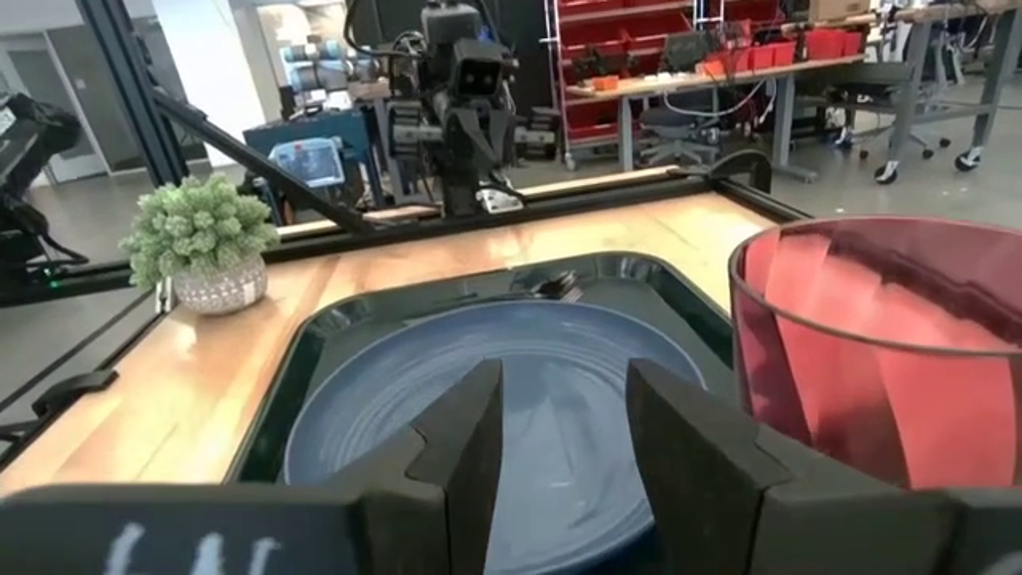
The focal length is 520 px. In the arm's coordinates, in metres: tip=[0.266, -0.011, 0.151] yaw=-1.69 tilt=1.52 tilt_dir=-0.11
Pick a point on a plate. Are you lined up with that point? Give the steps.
Plate: at (572, 513)
Where the gripper would land, going straight down: below the image
Gap right in the image: about -0.002 m
Gap up in the image: about 0.090 m
Image right, in the arm's axes = (cos(yaw), sin(yaw)) = (cos(-1.69), sin(-1.69)) = (-0.119, -0.993)
Image up, in the arm's axes = (-sin(yaw), cos(yaw)) = (0.993, -0.119)
Move = gap right * image right + gap up * image up = -0.002 * (-0.119, -0.993) + 0.090 * (0.993, -0.119) = (0.090, -0.009) m
Target = tip + move = (0.266, -0.011) + (0.090, -0.009) = (0.356, -0.020) m
Length of the move = sqrt(0.090^2 + (-0.009)^2) = 0.090 m
Lined up (within 0.02 m)? 0.090 >= 0.02, so no
